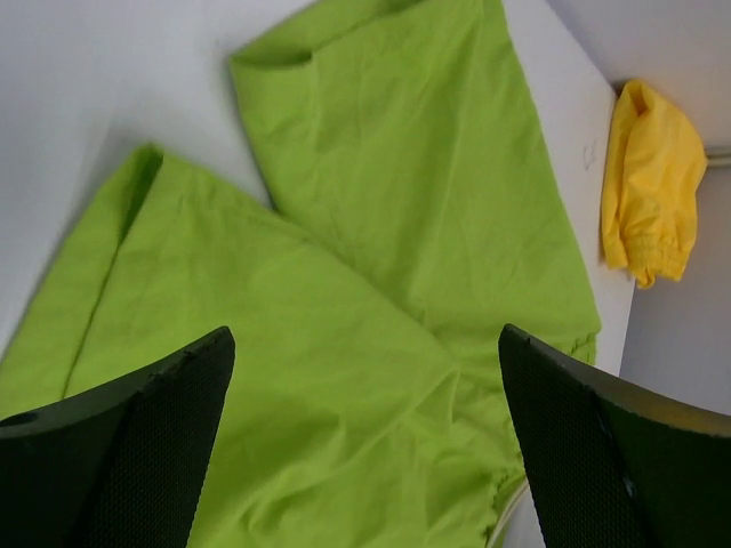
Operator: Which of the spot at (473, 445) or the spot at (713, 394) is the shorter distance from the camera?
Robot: the spot at (473, 445)
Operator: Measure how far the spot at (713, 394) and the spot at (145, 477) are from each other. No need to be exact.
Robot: ~90 centimetres
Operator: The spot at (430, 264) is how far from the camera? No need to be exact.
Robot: ~37 centimetres
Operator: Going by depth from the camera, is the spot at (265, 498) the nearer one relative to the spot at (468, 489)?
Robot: yes
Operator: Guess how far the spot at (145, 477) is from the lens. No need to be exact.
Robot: ~9 centimetres
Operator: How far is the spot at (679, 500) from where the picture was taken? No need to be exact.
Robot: ~6 centimetres
